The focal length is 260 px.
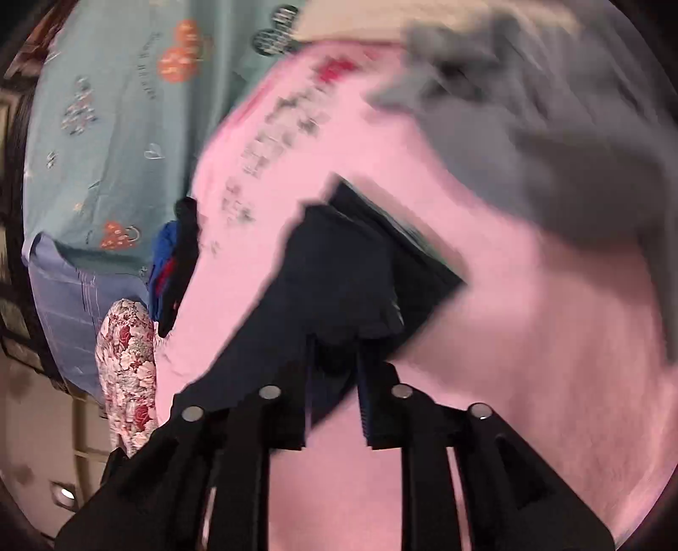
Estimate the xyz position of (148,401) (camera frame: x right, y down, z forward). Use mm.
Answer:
(-568, 382, 574)

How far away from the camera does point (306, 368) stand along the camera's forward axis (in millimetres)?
88

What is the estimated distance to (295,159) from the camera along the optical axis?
0.28 m

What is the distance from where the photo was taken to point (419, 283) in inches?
4.56

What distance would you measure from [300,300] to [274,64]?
571 mm

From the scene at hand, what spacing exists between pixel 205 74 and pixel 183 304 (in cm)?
52.9

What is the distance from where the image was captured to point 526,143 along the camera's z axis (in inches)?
3.15

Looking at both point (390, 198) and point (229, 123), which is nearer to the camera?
point (390, 198)

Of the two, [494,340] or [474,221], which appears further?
[474,221]

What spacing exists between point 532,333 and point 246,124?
567 mm

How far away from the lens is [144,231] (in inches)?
25.81

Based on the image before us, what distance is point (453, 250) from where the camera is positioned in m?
0.12

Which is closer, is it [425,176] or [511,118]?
[511,118]

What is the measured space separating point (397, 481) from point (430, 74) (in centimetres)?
25.6

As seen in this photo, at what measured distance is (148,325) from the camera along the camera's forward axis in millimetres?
727

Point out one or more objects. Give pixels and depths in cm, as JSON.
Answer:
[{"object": "bedspread", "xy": [508, 381], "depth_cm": 7.8}]

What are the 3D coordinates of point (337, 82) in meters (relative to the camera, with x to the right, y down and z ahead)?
(0.003, -0.258, 0.278)

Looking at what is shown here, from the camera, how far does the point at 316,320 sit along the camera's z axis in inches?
6.05
